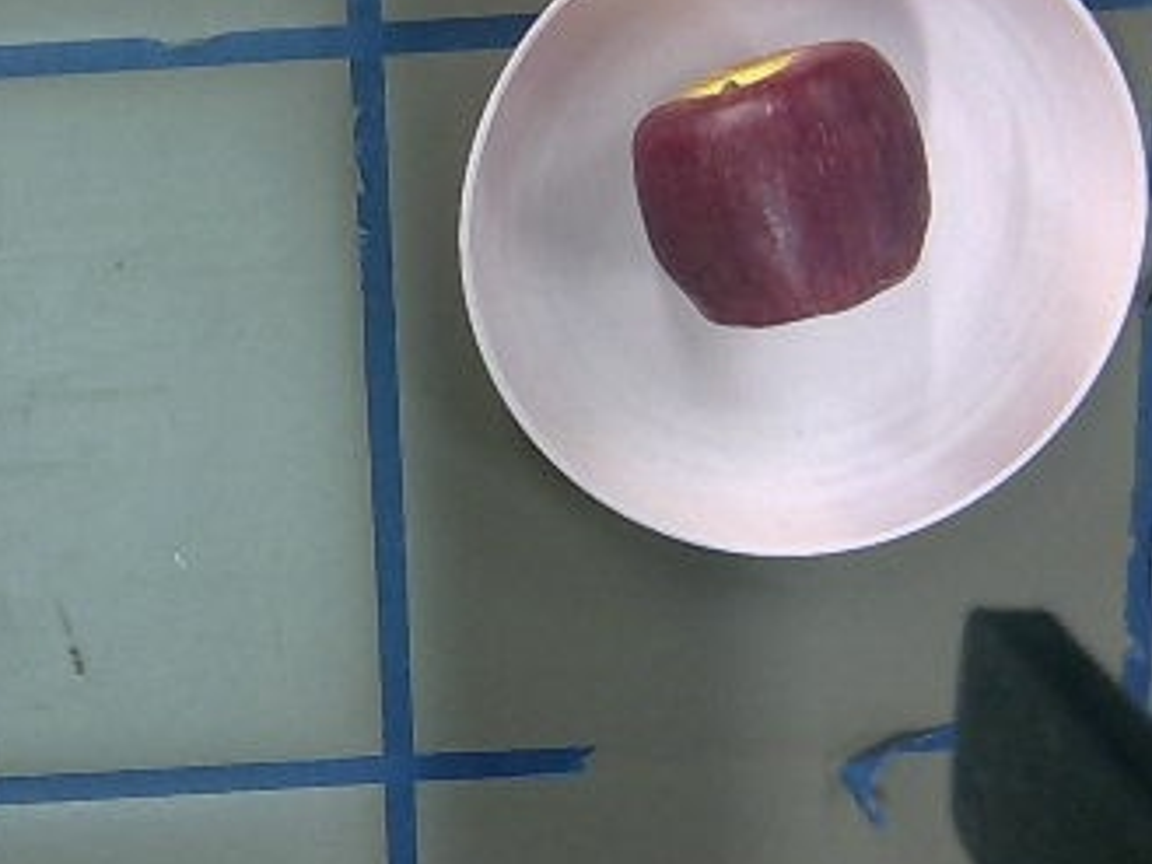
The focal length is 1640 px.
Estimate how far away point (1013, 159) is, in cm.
48.4
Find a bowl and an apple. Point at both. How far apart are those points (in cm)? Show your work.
Bowl: pixel (824, 435), depth ≈ 50.5 cm
Apple: pixel (779, 173), depth ≈ 41.1 cm
Difference across the image ≈ 8.6 cm
Depth difference = 50.5 − 41.1 = 9.4 cm
Distance = √(difference across the image² + depth difference²) = √(8.6² + 9.4²) = 12.7 cm
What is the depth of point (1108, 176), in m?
0.47
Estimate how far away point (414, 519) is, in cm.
51.6
